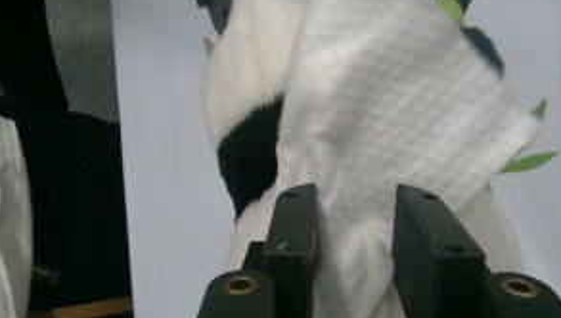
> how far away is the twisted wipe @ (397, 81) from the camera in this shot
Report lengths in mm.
112 millimeters
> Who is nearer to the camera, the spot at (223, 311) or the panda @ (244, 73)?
The spot at (223, 311)
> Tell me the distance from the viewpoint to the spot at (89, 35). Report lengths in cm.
144.0 centimeters
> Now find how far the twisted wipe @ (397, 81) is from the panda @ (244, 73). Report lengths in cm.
6.5 centimeters
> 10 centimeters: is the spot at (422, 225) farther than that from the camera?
No
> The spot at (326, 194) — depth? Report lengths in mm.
111 millimeters
